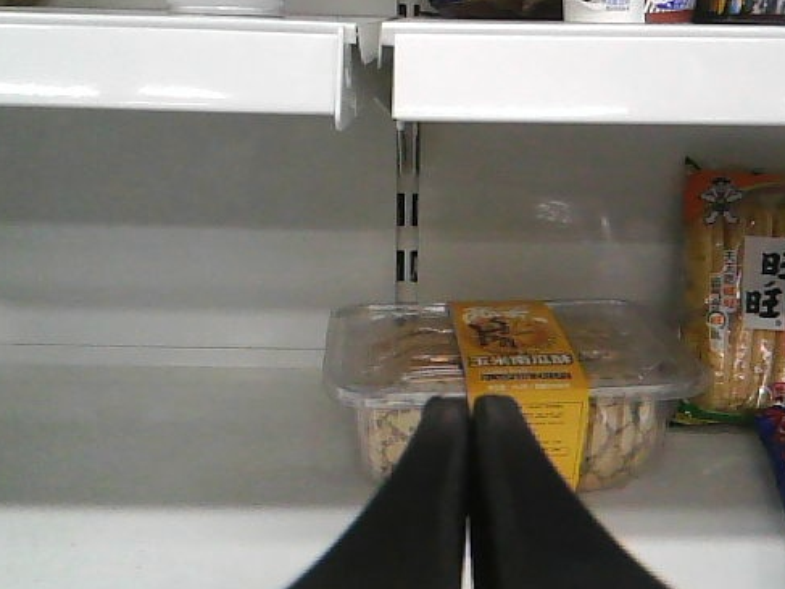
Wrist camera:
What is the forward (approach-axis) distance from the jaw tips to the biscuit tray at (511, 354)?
Approximately 34.5 cm.
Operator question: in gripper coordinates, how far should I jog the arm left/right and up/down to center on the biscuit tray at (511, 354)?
3.0 cm to the right and 16.8 cm down.
